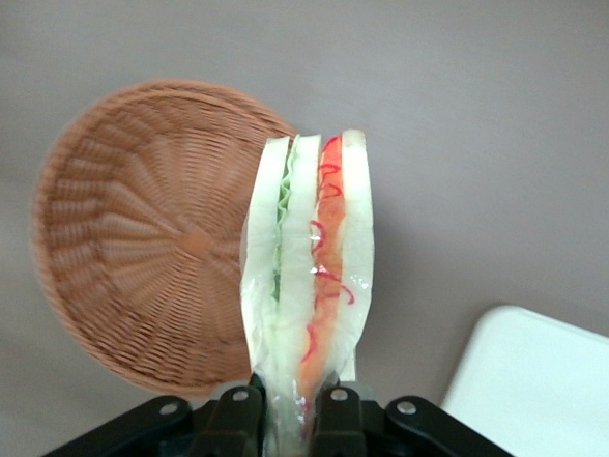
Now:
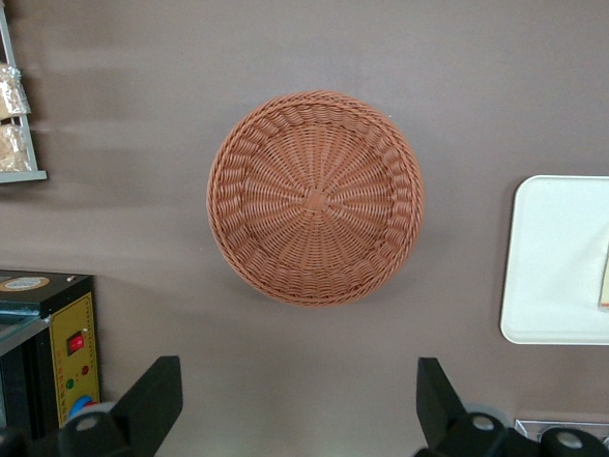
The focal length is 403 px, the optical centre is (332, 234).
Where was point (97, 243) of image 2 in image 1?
out of view
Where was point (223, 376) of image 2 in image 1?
[15, 431]
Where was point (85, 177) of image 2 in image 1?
out of view
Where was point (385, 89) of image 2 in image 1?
[340, 120]
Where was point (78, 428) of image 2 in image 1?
on the gripper
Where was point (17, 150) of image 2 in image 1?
out of view
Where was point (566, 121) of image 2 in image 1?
[581, 247]
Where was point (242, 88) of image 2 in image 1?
[145, 56]
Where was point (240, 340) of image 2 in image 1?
[53, 390]
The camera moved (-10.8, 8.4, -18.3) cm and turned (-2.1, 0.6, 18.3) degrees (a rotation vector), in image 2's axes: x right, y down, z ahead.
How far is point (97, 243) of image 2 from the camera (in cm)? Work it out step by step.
In image 1: out of view, so can't triangulate
Depth by eye ~ 61.4 cm
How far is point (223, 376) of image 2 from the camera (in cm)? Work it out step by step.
In image 1: (15, 431)
Lens distortion: small
Without the rotation = (15, 431) rotated by (2.1, -0.6, -18.3) degrees = (90, 503)
Disparity in x = 90 - 223 = -133 px
Pixels from centre = 90 - 332 = -242 px
Depth = (focal length * move right - pixels from centre * move ahead) / disparity = (403 * (-10.8) - (-242) * (-18.3)) / (-133) = (-4352.4 - 4428.6) / (-133) = -8781 / (-133) = 66.0 cm
